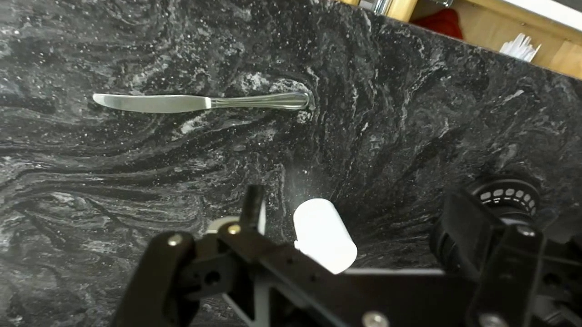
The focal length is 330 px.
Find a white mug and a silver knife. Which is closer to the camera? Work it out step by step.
White mug: pixel (324, 235), depth ≈ 42.4 cm
Silver knife: pixel (204, 103), depth ≈ 36.6 cm
Compare the depths: 36.6 < 42.4
Closer: silver knife
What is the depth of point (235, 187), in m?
0.44
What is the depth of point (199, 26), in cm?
32.8
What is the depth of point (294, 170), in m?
0.45
